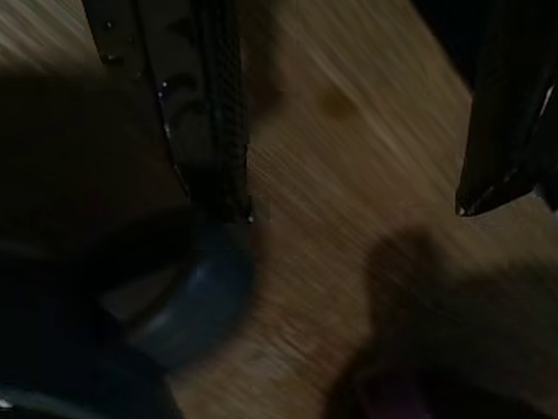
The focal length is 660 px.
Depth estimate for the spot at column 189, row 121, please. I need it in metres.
0.081 m

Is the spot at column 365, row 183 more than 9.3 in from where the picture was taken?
No

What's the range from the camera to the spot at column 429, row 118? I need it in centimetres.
15.3 cm

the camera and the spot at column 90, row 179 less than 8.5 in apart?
Yes

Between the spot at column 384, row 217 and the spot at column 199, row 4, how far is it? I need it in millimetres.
104 mm

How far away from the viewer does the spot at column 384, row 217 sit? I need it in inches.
6.5 in

